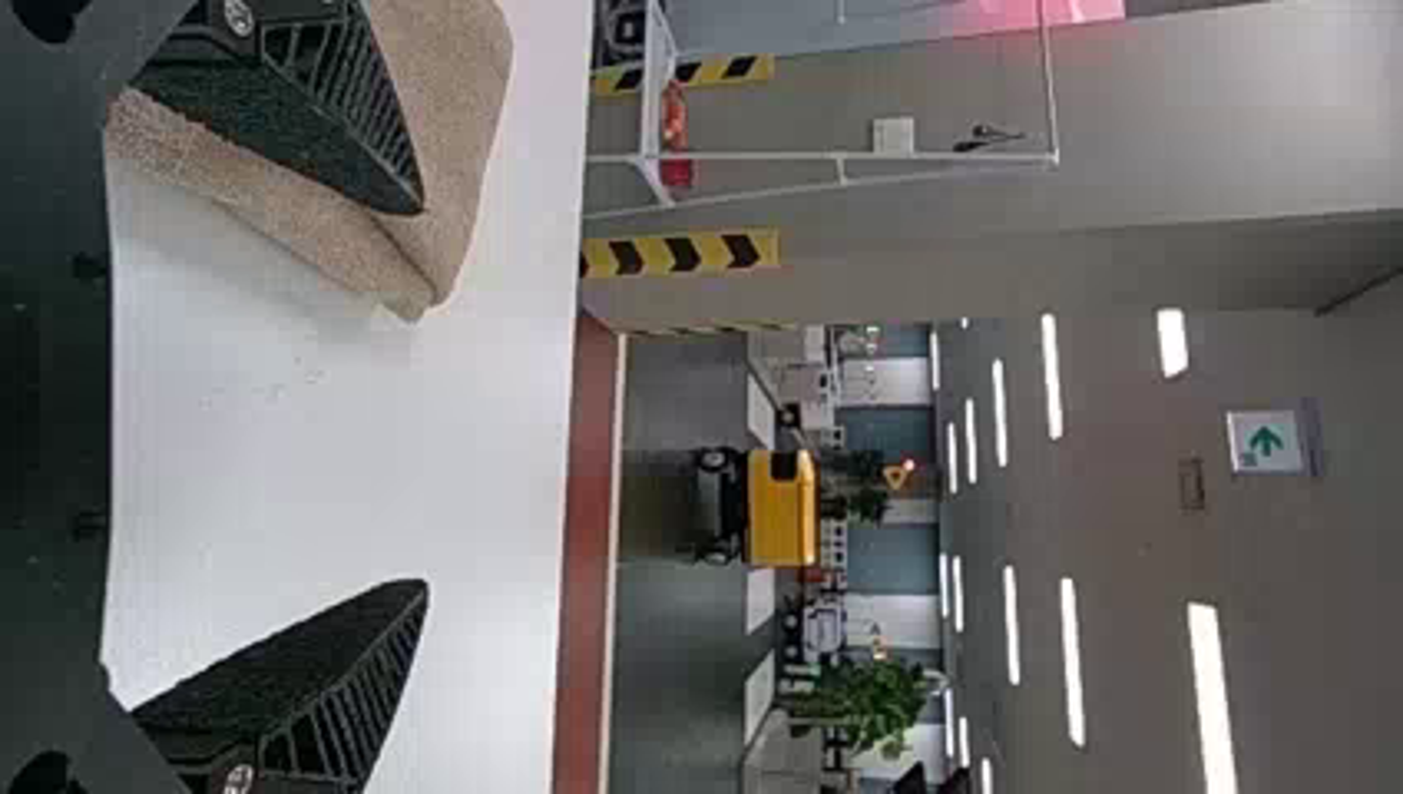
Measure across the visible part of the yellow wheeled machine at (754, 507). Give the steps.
Real size ≈ 70.0 cm
Edges: (754, 451), (754, 564)
Size in the image = 564 - 451 = 113 px
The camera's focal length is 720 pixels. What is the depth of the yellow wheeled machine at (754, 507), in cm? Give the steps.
Distance from the camera = focal length · real size / size in the image = 720 · 70.0 / 113 = 446.0 cm
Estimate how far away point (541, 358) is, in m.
0.552
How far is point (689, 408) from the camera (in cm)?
448.2
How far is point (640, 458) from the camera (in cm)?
345.2
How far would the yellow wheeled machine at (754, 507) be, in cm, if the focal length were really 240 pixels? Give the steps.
Distance from the camera = focal length · real size / size in the image = 240 · 70.0 / 113 = 148.7 cm
